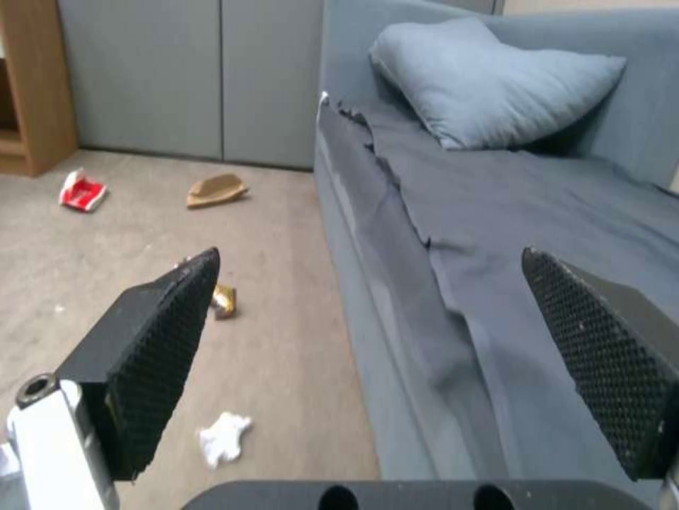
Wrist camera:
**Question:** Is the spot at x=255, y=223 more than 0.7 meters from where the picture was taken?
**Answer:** Yes

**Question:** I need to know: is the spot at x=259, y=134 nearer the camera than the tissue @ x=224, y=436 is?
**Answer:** No

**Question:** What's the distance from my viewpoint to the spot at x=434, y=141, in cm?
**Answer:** 76.0 centimeters

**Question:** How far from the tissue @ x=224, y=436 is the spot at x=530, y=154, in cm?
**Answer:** 77.7 centimeters

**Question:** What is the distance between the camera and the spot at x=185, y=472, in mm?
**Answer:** 483 millimeters

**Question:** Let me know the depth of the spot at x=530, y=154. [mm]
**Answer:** 797 millimeters

